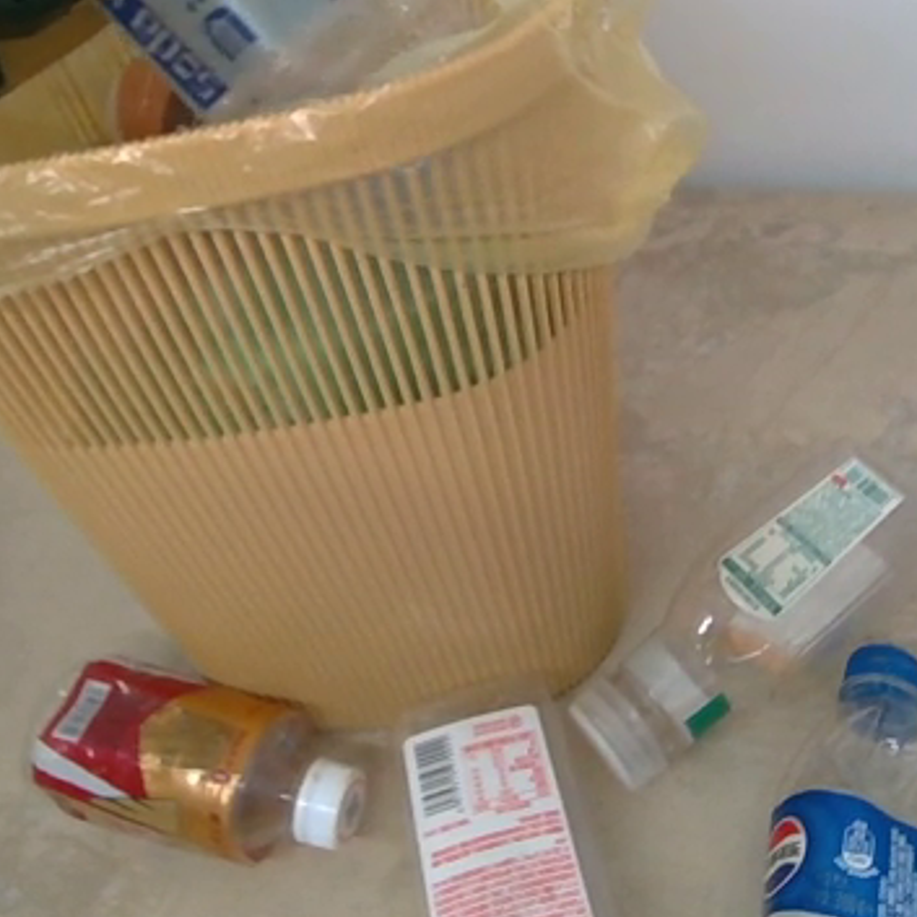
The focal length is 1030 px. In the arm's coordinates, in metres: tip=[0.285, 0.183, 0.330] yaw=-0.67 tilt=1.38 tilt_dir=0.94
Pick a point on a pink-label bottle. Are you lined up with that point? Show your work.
Pink-label bottle: at (497, 842)
Spot straight below the gripper: below the image
Offset right in the image ≈ -0.049 m
Offset up in the image ≈ 0.110 m
Image right, in the arm's axes = (cos(yaw), sin(yaw)) = (cos(-0.67), sin(-0.67)) = (0.784, -0.621)
Image up, in the arm's axes = (-sin(yaw), cos(yaw)) = (0.621, 0.784)
Move = offset right × image right + offset up × image up = -0.049 × (0.784, -0.621) + 0.110 × (0.621, 0.784) = (0.030, 0.117) m
Goal = tip + move = (0.285, 0.183) + (0.030, 0.117) = (0.315, 0.300) m
Distance to move = √(0.030² + 0.117²) = 0.121 m
Lined up (within 0.02 m)? 0.121 ≥ 0.02, so no
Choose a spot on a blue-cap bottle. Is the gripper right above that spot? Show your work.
Blue-cap bottle: at (868, 829)
Spot straight below the gripper: below the image
Offset right in the image ≈ 0.073 m
Offset up in the image ≈ 0.105 m
Image right, in the arm's axes = (cos(yaw), sin(yaw)) = (cos(-0.67), sin(-0.67)) = (0.784, -0.621)
Image up, in the arm's axes = (-sin(yaw), cos(yaw)) = (0.621, 0.784)
Move = offset right × image right + offset up × image up = 0.073 × (0.784, -0.621) + 0.105 × (0.621, 0.784) = (0.122, 0.037) m
Goal = tip + move = (0.285, 0.183) + (0.122, 0.037) = (0.407, 0.220) m
Distance to move = √(0.122² + 0.037²) = 0.127 m
Lined up (within 0.02 m)? 0.127 ≥ 0.02, so no
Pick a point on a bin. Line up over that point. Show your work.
Bin: at (346, 453)
Spot straight below the gripper: below the image
Offset right in the image ≈ -0.066 m
Offset up in the image ≈ 0.162 m
Image right, in the arm's axes = (cos(yaw), sin(yaw)) = (cos(-0.67), sin(-0.67)) = (0.784, -0.621)
Image up, in the arm's axes = (-sin(yaw), cos(yaw)) = (0.621, 0.784)
Move = offset right × image right + offset up × image up = -0.066 × (0.784, -0.621) + 0.162 × (0.621, 0.784) = (0.049, 0.168) m
Goal = tip + move = (0.285, 0.183) + (0.049, 0.168) = (0.334, 0.351) m
Distance to move = √(0.049² + 0.168²) = 0.175 m
Lined up before moving (within 0.02 m)? 0.175 ≥ 0.02, so no
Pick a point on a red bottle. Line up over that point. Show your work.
Red bottle: at (190, 765)
Spot straight below the gripper: below the image
Offset right in the image ≈ -0.163 m
Offset up in the image ≈ 0.143 m
Image right, in the arm's axes = (cos(yaw), sin(yaw)) = (cos(-0.67), sin(-0.67)) = (0.784, -0.621)
Image up, in the arm's axes = (-sin(yaw), cos(yaw)) = (0.621, 0.784)
Move = offset right × image right + offset up × image up = -0.163 × (0.784, -0.621) + 0.143 × (0.621, 0.784) = (-0.039, 0.213) m
Goal = tip + move = (0.285, 0.183) + (-0.039, 0.213) = (0.246, 0.396) m
Distance to move = √((-0.039)² + 0.213²) = 0.217 m
Lined up before moving (within 0.02 m)? 0.217 ≥ 0.02, so no
